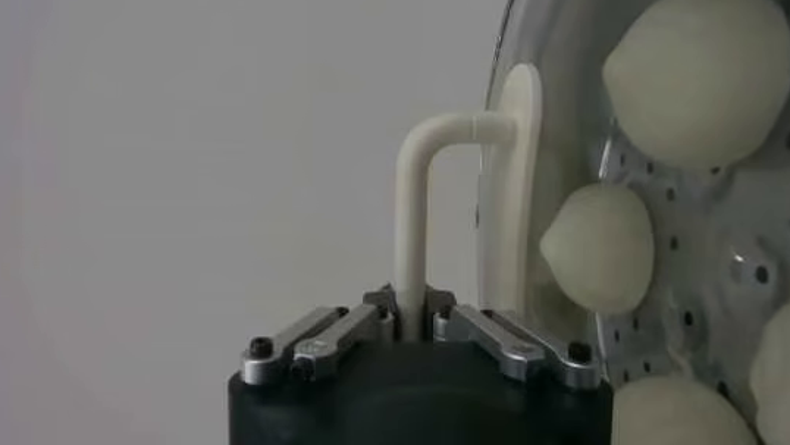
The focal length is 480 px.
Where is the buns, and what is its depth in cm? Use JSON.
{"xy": [701, 69], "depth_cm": 17.3}
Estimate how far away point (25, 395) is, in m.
0.55
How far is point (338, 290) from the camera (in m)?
0.55
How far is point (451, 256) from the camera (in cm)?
54.9
